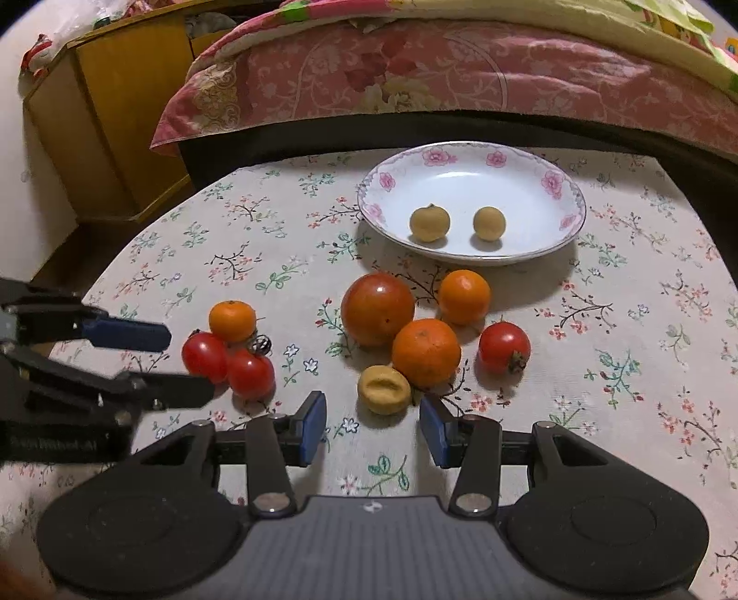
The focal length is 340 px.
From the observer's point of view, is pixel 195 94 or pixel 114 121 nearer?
pixel 195 94

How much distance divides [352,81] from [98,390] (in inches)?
14.57

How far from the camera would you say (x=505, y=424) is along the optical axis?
165mm

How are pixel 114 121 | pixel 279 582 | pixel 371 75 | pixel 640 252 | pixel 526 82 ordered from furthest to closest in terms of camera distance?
pixel 114 121 → pixel 371 75 → pixel 526 82 → pixel 640 252 → pixel 279 582

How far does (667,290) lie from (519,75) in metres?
0.244

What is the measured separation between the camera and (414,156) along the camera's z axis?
30.2 cm

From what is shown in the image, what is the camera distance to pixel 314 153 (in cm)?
39.2

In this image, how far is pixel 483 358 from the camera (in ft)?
0.588

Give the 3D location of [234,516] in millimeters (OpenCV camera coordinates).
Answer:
(-25, 34, 49)

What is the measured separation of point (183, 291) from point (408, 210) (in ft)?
0.680

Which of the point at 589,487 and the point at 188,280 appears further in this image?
the point at 188,280

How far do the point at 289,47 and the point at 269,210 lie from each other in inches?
8.50

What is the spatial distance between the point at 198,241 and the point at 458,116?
0.302 metres

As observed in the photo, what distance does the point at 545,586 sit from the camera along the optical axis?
34mm

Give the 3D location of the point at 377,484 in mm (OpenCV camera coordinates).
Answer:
(1, 80, 155)

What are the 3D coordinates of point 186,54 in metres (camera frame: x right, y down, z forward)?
(-0.516, -0.726, 0.612)

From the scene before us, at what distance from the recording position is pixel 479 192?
282 mm

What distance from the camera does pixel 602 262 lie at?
22.4 centimetres

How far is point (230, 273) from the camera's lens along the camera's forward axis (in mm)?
272

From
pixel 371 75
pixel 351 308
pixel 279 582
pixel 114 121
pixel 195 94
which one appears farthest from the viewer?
pixel 114 121

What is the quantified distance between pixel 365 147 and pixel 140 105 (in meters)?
0.683

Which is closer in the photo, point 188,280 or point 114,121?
point 188,280

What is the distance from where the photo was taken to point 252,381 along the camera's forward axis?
0.180 metres
